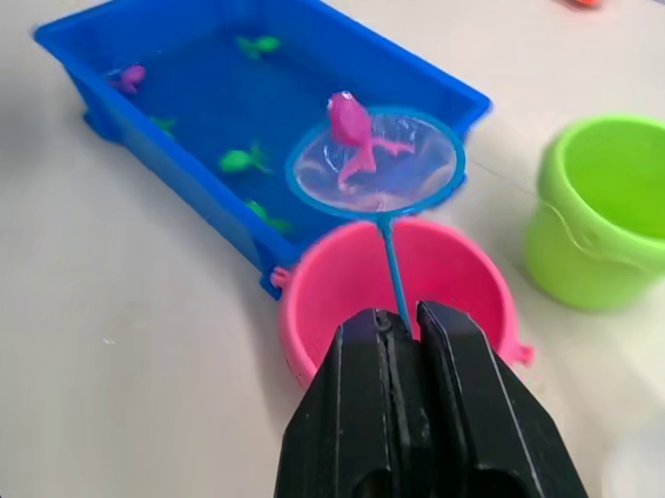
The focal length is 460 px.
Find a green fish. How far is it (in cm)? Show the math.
Pixel: (254, 47)
Edge pixels: (240, 48), (280, 46)
Apparent size = sqrt((280 - 240)^2 + (48 - 46)^2) = 40 px
Actual size ≈ 3.8 cm
Distance from the camera = focal length * actual size / apparent size = 460 * 3.8 / 40 = 43.7 cm
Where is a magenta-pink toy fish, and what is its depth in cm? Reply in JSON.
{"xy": [348, 116], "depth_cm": 19.7}
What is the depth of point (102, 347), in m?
0.286
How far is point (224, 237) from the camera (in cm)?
33.5
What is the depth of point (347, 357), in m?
0.068
